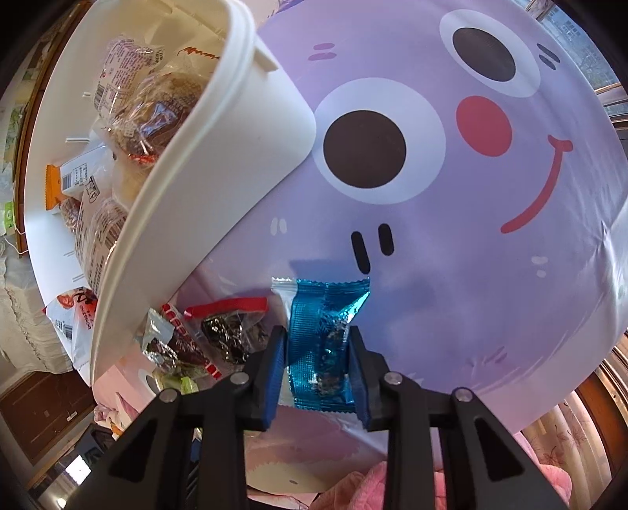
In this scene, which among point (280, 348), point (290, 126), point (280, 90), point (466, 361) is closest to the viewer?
point (280, 90)

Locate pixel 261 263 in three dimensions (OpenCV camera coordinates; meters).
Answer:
(-0.031, -0.004, 0.136)

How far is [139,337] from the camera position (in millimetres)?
148

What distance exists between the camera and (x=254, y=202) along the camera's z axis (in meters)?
0.114

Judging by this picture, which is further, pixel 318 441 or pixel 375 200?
pixel 318 441

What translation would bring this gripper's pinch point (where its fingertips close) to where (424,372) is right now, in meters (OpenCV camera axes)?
(0.068, 0.028, 0.001)

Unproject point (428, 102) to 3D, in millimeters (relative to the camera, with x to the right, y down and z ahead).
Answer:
(54, -80, 85)

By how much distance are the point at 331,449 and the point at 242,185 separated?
22.9cm

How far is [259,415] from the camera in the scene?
0.202 feet

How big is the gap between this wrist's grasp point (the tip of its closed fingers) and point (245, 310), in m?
0.043

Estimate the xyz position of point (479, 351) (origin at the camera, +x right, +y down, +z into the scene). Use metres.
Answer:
(0.101, 0.050, 0.116)

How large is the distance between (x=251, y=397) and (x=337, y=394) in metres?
0.050

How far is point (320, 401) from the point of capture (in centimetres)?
10.6

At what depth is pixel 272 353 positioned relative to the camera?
91 mm

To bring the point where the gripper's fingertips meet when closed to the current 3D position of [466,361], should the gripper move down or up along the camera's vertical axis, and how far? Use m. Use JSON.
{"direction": "down", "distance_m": 0.020}

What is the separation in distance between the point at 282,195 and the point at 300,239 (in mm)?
25

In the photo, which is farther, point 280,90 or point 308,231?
point 308,231

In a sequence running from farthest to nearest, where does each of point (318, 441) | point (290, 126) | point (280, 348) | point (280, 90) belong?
point (318, 441)
point (280, 348)
point (290, 126)
point (280, 90)

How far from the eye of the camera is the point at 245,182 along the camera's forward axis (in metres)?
0.078

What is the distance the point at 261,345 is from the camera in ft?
0.447

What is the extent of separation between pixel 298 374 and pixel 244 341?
0.046 m

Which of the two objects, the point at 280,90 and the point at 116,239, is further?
the point at 116,239

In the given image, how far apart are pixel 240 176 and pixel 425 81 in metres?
0.101

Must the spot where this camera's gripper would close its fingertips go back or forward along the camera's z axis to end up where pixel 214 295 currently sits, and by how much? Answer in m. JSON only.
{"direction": "forward", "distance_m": 0.024}

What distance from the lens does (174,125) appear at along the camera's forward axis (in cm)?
8.3

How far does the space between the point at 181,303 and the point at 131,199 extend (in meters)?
0.095

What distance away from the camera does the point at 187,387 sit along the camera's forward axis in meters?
0.151
